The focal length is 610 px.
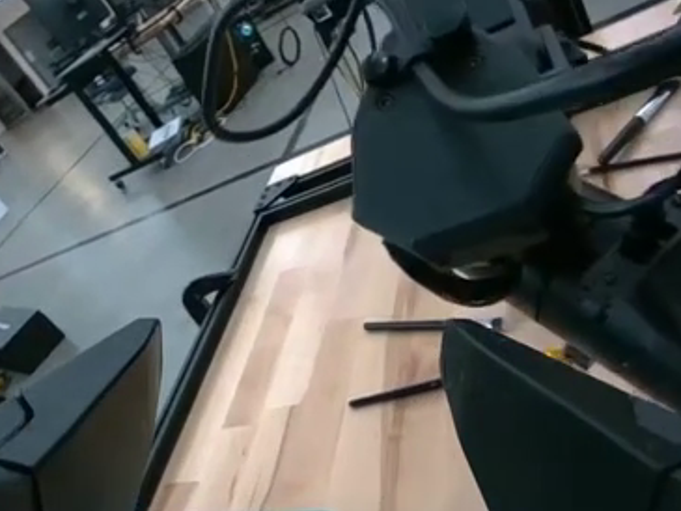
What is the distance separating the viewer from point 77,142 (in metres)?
5.645

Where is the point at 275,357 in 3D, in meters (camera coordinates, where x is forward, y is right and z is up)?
(0.607, -0.067, -0.102)

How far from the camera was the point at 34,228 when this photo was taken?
16.071 ft

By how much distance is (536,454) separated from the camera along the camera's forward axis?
8.3 cm

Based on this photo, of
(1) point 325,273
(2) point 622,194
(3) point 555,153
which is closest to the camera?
(3) point 555,153

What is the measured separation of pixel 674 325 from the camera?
199 mm

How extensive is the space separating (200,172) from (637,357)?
3924mm

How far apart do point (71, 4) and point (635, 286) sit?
4403 mm

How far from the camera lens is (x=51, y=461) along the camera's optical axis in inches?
2.31

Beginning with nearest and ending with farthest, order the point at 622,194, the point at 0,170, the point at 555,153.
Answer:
the point at 555,153, the point at 622,194, the point at 0,170

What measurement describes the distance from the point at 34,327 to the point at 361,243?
2870 mm

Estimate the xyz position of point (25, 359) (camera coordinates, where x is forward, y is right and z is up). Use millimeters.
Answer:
(2962, -1645, -545)

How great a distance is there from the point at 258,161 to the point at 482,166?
347.9 centimetres

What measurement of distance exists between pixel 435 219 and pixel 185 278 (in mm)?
2843

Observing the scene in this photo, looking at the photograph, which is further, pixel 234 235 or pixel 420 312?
pixel 234 235

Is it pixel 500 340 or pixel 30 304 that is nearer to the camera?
pixel 500 340

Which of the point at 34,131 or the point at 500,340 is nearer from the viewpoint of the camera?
the point at 500,340

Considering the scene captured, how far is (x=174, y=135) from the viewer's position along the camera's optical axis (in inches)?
174.47

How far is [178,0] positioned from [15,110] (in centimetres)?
192.7

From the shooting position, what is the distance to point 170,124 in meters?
4.716

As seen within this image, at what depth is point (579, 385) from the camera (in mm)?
85

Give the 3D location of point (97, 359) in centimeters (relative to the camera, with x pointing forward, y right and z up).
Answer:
(8.2, -3.5, -1.5)

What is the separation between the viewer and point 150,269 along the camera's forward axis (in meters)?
3.206
